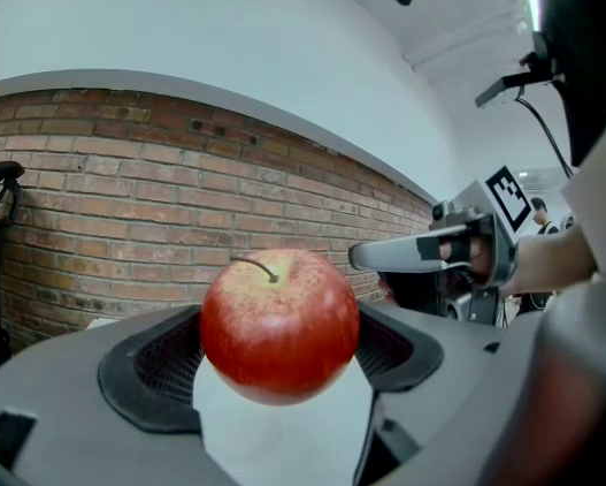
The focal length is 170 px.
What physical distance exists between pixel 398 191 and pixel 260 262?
1.28 m

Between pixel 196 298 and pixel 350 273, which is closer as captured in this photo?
pixel 196 298

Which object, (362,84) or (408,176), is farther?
(408,176)

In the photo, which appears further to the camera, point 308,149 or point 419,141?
point 419,141

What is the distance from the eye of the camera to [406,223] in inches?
47.69

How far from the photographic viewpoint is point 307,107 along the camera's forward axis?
1.529 ft

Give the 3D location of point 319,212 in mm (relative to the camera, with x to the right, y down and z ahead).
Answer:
(67, -124, 706)

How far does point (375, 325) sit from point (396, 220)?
120.8cm

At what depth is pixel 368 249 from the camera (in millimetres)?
151

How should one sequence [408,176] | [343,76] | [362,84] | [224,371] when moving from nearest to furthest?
1. [224,371]
2. [343,76]
3. [362,84]
4. [408,176]

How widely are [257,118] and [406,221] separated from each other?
120.6 centimetres

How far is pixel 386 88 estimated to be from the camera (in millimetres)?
775

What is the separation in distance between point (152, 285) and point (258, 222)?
379 mm

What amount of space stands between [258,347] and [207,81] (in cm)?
54.0

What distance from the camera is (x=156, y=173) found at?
1.179 ft

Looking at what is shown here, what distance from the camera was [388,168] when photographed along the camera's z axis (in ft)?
2.66

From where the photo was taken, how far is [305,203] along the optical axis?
662mm

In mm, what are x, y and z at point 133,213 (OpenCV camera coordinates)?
(-453, -71, 337)

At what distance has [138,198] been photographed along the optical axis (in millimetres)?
340

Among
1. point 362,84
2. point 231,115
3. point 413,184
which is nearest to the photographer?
point 231,115

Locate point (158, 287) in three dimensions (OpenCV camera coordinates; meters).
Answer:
(-0.408, 0.137, 0.393)

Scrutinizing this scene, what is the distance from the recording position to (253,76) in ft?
1.15

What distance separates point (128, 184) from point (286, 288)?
0.55 metres
